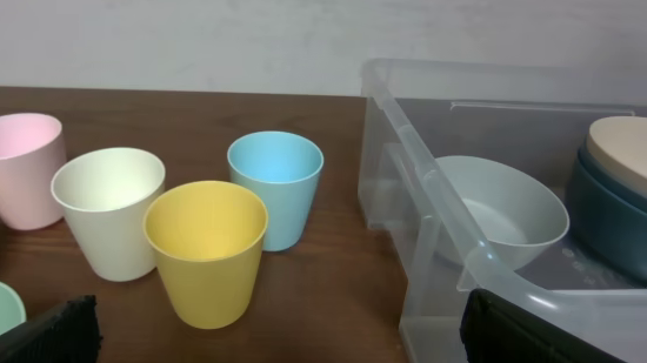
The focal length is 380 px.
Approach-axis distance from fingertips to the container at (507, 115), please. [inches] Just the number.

11.3

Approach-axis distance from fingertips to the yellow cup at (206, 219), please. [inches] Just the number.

6.5

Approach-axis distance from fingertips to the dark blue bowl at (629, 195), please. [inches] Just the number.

7.1

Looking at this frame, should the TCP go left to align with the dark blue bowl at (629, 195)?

no

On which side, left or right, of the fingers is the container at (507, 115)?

right

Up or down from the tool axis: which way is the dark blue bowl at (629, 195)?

down

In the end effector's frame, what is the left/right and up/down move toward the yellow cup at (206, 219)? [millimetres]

48 to the left / 78 down

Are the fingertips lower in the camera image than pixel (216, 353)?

no

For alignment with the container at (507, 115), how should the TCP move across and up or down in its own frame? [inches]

9.0 to the right / 1.4 down

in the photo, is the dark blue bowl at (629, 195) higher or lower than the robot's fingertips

higher

